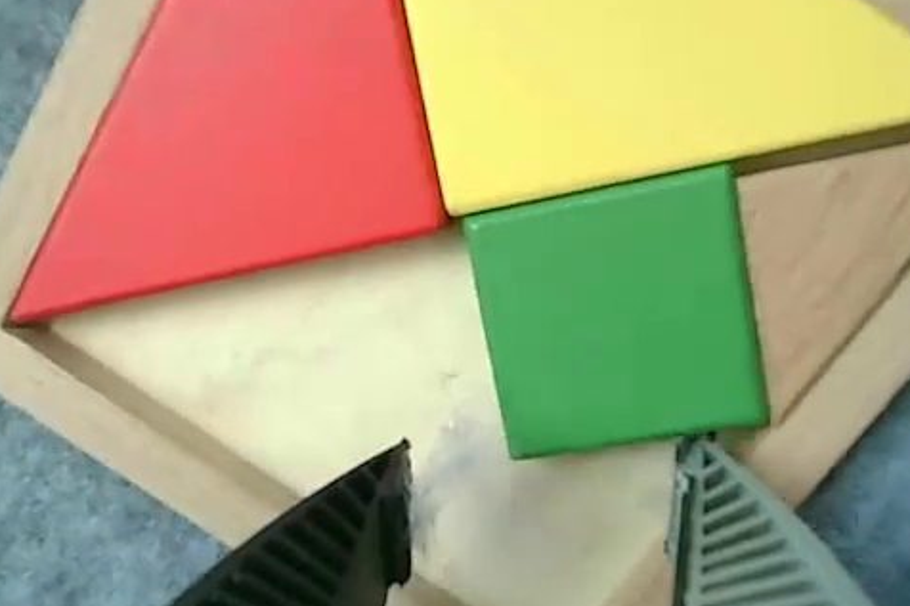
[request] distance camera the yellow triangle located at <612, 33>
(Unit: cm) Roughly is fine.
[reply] Somewhere near 13 cm.
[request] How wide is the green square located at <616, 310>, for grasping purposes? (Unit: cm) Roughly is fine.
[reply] Approximately 4 cm.
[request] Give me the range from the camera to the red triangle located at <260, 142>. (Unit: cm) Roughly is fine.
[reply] It's 14 cm away.
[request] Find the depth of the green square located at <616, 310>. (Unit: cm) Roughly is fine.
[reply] Around 14 cm.
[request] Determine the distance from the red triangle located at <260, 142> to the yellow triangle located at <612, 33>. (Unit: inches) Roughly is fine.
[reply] approx 2 in
